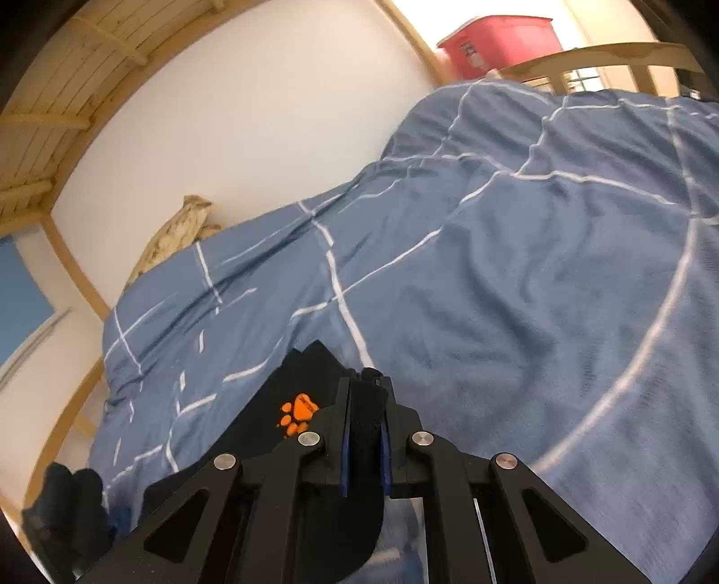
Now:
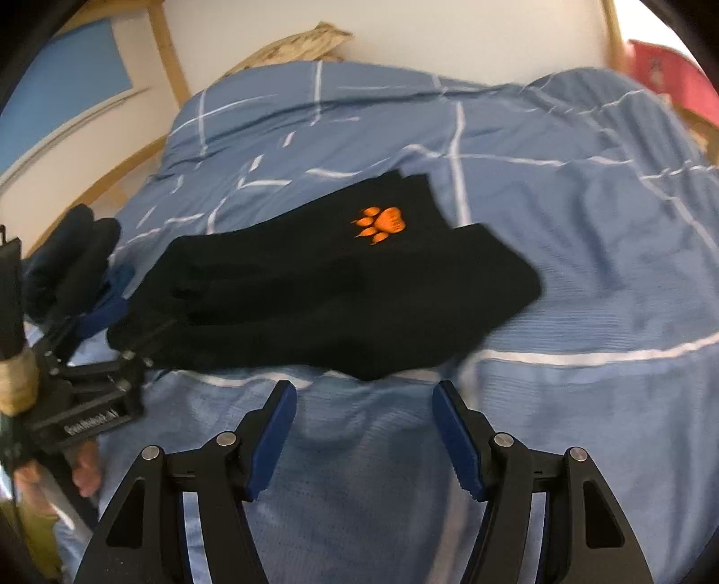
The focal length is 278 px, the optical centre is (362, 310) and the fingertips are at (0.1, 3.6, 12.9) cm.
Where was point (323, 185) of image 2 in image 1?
[243, 390]
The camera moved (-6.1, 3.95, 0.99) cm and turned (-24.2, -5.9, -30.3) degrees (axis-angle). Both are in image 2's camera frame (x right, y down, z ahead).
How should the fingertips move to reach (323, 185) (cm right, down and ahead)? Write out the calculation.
Same point in image 1: (243, 390)
Lens distortion: too large to triangulate
Depth ≈ 30.9 cm
Right of the camera ≈ -4.7 cm
Down from the camera ≈ -15.0 cm
Offset = (right, down, depth) − fingertips = (-4.7, -15.0, 30.9) − (0.1, 3.6, 12.9) = (-4.8, -18.6, 18.0) cm
Between the fingers? no
